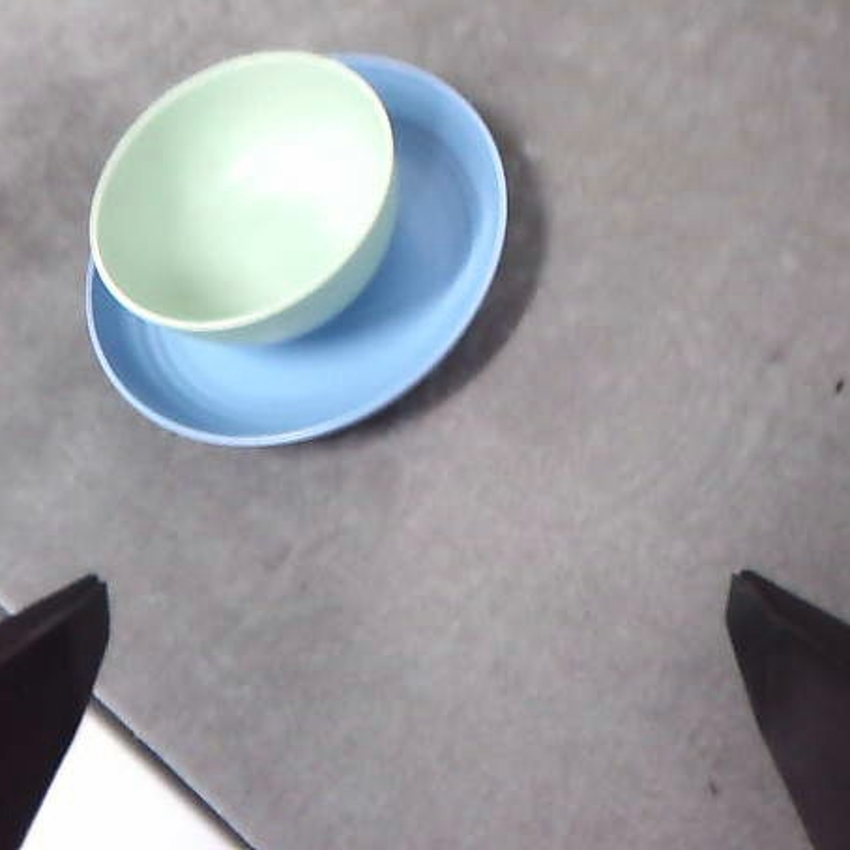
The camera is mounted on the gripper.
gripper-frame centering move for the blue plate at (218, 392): left 8.9 centimetres, down 6.1 centimetres
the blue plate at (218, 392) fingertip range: 26.8 centimetres
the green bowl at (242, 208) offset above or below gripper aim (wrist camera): up 1.0 centimetres
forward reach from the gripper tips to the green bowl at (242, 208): 30.6 centimetres
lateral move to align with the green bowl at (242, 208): left 8.4 centimetres
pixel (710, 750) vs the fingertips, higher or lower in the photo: lower
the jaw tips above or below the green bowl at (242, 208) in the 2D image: below
